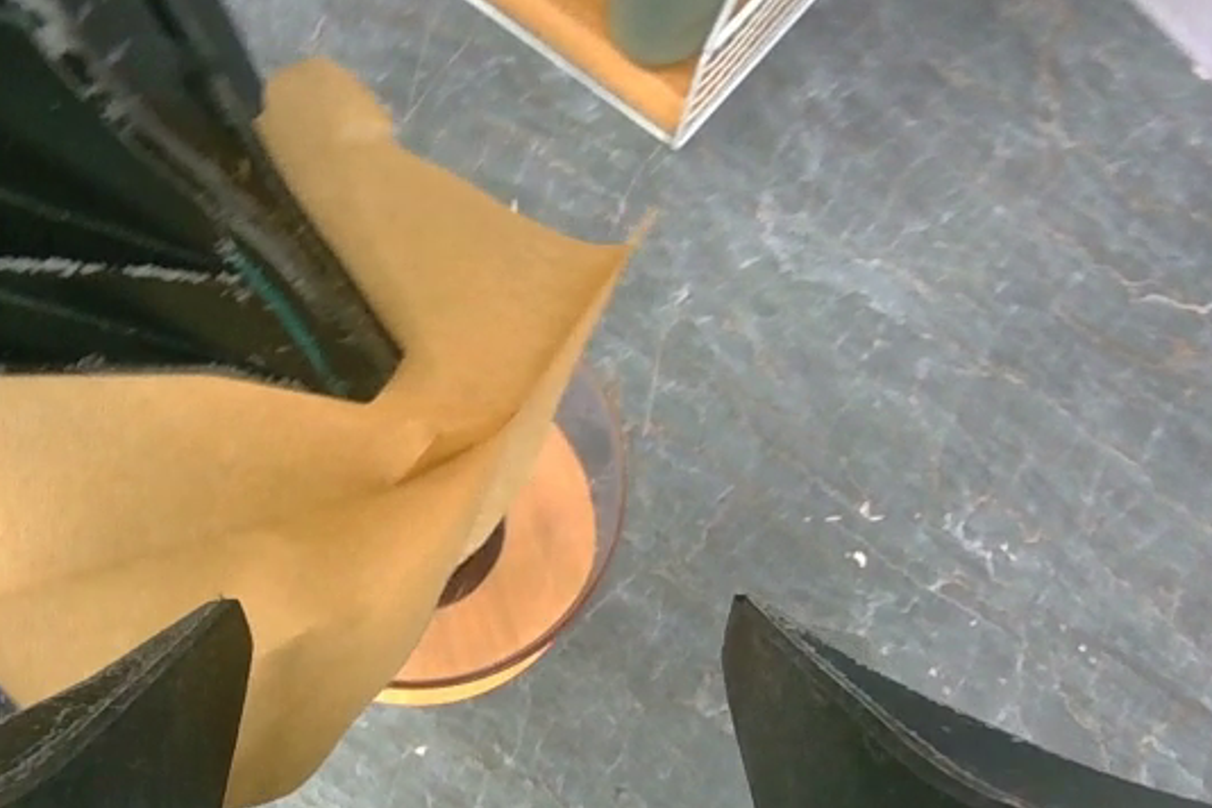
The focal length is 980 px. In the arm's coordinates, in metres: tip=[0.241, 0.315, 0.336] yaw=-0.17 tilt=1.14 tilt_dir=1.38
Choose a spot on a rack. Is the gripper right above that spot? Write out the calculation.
Rack: at (652, 96)
Spot straight below the gripper: (467, 697)
Offset right in the image: about 0.102 m
Offset up in the image: about 0.323 m
Image right, in the arm's axes = (cos(yaw), sin(yaw)) = (cos(-0.17), sin(-0.17)) = (0.986, -0.169)
Image up, in the arm's axes = (-sin(yaw), cos(yaw)) = (0.169, 0.986)
Move = offset right * image right + offset up * image up = 0.102 * (0.986, -0.169) + 0.323 * (0.169, 0.986) = (0.155, 0.301) m
Goal = tip + move = (0.241, 0.315) + (0.155, 0.301) = (0.396, 0.616) m
Length of the move = sqrt(0.155^2 + 0.301^2) = 0.339 m
Lined up (within 0.02 m)? 0.339 >= 0.02, so no
